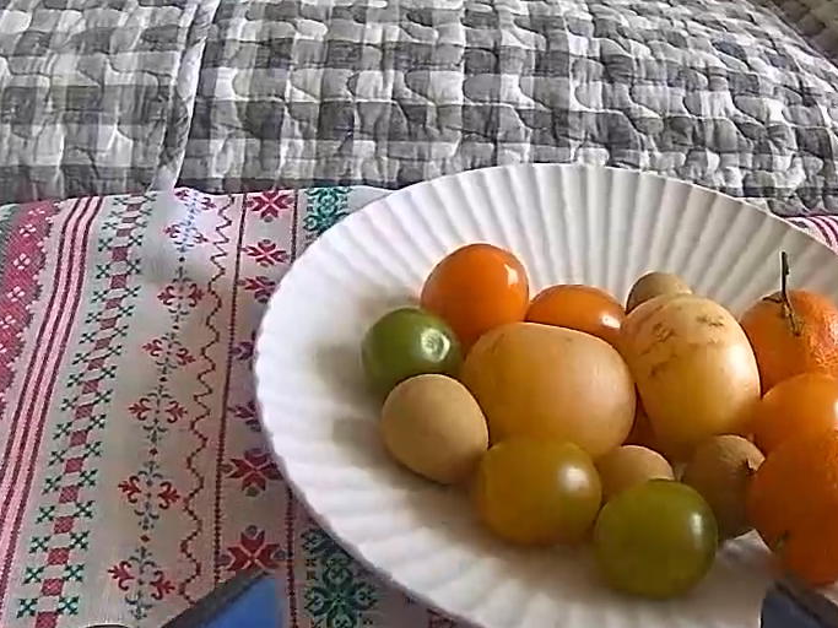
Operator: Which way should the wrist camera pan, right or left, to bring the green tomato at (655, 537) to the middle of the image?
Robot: Right
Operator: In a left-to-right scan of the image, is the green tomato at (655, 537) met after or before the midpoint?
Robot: After
